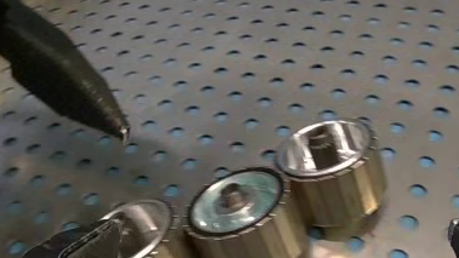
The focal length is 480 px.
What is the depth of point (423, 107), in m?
0.20
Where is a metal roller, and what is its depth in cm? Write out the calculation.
Position in the image: (244, 221)
Endpoints: (200, 251), (295, 203)
Apparent size = sqrt((295 - 200)^2 + (251 - 203)^2) = 106 px
Real size ≈ 3.4 cm
Depth = focal length * real size / apparent size = 480 * 3.4 / 106 = 15.4 cm
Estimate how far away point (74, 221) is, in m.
0.19
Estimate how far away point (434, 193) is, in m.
0.17
